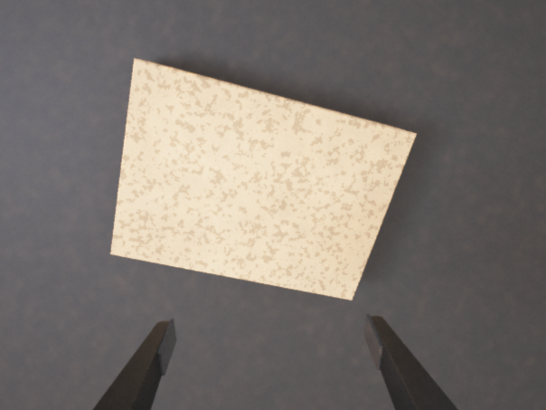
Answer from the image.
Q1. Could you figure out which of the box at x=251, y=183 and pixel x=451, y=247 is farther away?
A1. For the box at x=251, y=183 versus pixel x=451, y=247, the deeper object is pixel x=451, y=247.

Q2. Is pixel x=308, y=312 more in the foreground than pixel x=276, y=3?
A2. no

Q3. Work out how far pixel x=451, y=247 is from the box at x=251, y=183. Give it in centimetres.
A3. The actual distance between pixel x=451, y=247 and the box at x=251, y=183 is close to 14.7 cm.

